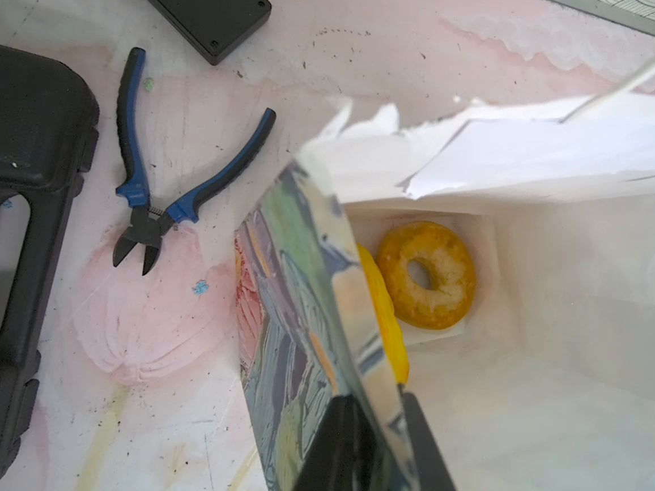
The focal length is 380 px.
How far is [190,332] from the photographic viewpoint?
0.30 meters

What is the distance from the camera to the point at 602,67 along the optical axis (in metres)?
0.43

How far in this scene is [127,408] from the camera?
0.966 ft

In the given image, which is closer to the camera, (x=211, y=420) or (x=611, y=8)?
(x=211, y=420)

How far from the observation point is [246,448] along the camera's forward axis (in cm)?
31.5

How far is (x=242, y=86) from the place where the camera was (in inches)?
12.48

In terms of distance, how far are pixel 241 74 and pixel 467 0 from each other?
0.26 meters

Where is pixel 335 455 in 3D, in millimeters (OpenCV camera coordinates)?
(2, 37, 78)

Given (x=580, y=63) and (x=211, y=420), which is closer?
(x=211, y=420)

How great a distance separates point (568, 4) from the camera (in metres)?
0.43

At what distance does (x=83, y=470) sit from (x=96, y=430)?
0.076 ft

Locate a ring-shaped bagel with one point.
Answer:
(425, 277)

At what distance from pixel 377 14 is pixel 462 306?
0.27 metres

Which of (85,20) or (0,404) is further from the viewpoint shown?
(85,20)

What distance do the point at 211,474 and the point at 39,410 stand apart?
119 millimetres

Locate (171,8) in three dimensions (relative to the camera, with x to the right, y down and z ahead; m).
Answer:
(-0.115, -0.167, 0.285)

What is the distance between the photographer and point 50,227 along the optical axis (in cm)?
24.7

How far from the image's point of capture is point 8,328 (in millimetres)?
242
